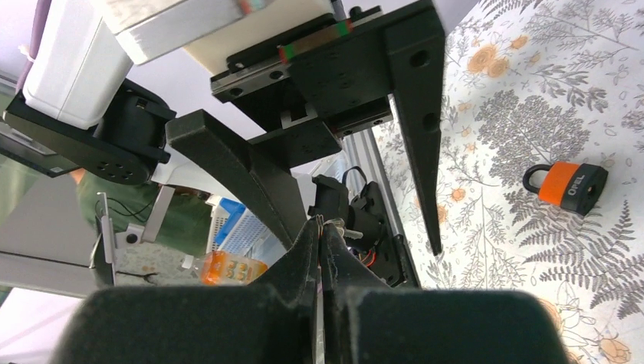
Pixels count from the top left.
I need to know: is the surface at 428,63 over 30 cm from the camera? no
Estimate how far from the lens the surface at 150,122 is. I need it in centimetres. 35.7 cm
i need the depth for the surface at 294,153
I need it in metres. 0.207 m
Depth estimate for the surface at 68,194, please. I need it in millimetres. 2130 mm
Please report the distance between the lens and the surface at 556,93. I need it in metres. 0.370 m
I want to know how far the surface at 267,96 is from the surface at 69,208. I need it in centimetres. 247.7 cm
